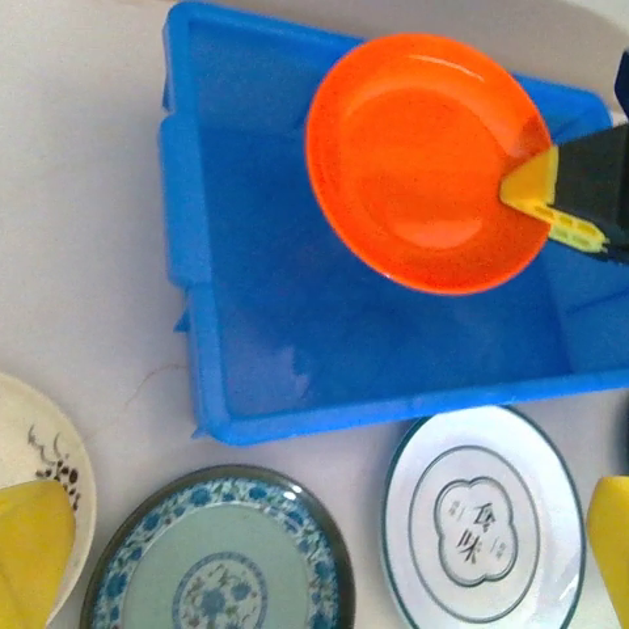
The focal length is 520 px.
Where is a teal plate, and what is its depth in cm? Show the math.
Pixel: (231, 549)
Edges: (106, 547), (345, 547)
Apparent size = 345 - 106 = 239 px
Real size ~ 13.7 cm
Distance from the camera = focal length * real size / apparent size = 520 * 13.7 / 239 = 29.8 cm
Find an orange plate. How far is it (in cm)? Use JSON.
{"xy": [419, 125], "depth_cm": 30.3}
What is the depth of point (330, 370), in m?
0.357
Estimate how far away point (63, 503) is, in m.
0.093
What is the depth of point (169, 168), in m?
0.251
